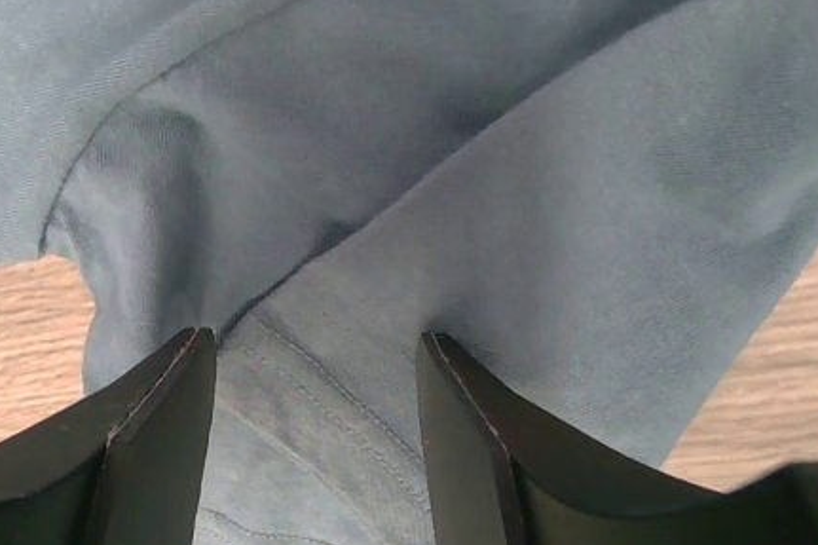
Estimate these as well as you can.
the cloth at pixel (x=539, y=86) lateral position vs fingertips (meters) = 0.040 right
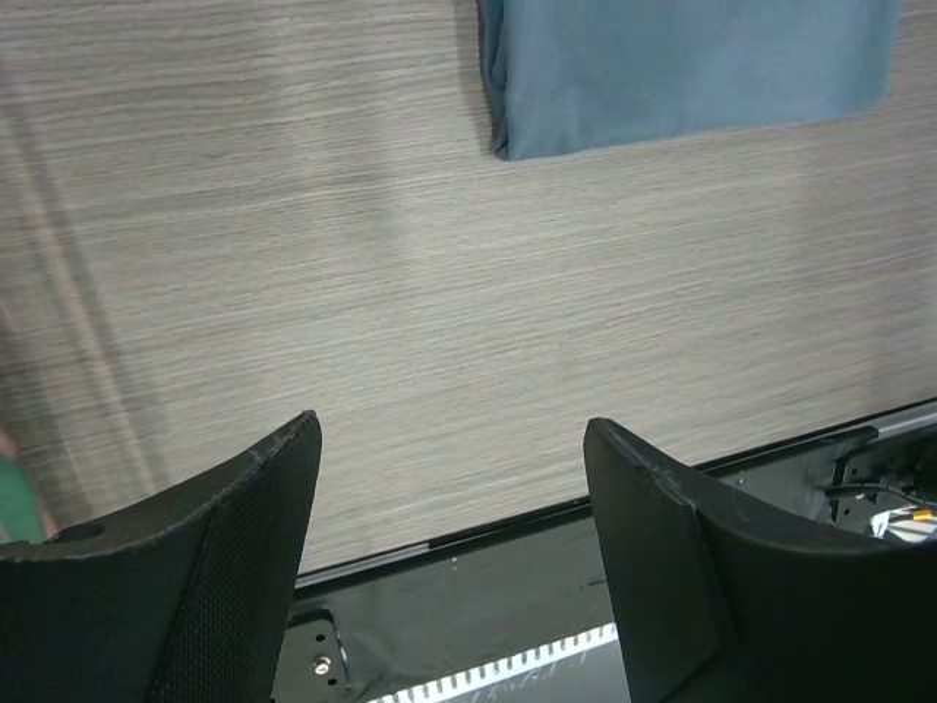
the cloth at pixel (x=583, y=73) lateral position vs fingertips (meters) = 0.065 right
